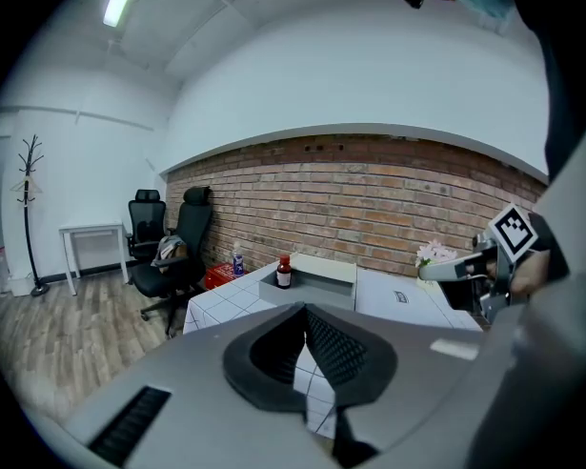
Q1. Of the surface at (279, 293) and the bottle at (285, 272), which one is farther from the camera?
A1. the bottle at (285, 272)

